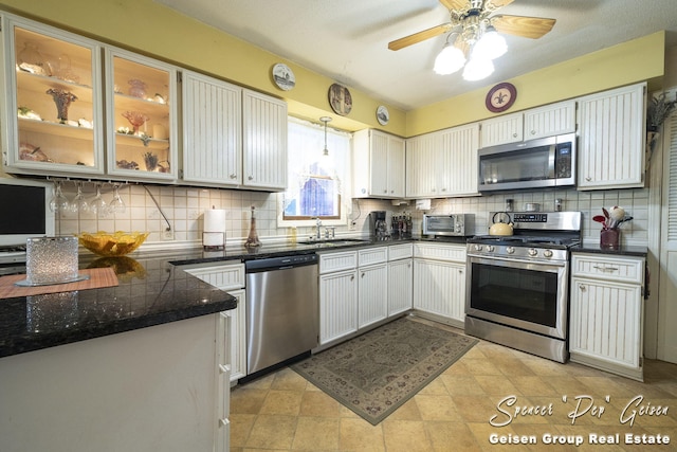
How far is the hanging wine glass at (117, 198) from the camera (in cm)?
196.1
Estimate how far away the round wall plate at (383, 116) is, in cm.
339.6
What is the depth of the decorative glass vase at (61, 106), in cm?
163.6
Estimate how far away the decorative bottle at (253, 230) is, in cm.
249.4
